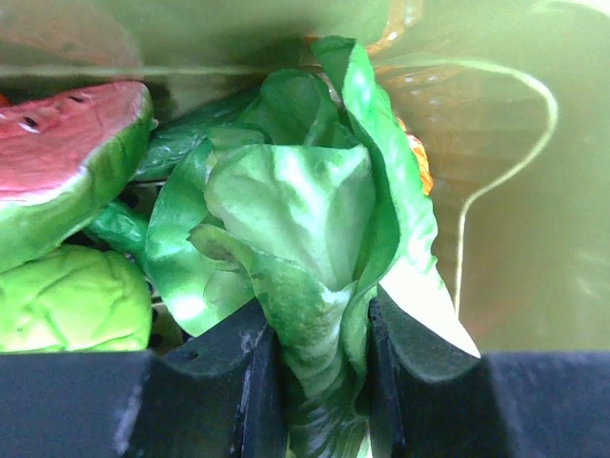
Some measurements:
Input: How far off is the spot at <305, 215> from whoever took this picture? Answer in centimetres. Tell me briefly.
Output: 10.1 cm or so.
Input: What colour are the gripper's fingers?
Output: The gripper's fingers are black.
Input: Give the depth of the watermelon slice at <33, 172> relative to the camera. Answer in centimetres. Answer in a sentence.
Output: Its depth is about 13.6 cm.
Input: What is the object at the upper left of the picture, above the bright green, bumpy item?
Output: It is a slice of watermelon, apparently a toy or an imitation.
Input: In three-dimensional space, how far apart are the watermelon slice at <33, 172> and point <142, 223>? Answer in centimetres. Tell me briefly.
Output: About 5.4 cm.
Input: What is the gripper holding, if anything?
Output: The gripper is holding a green, leafy item that resembles an artificial leaf vegetable.
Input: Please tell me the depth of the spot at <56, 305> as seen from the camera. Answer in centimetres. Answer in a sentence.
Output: The spot at <56, 305> sits about 15.1 cm away.
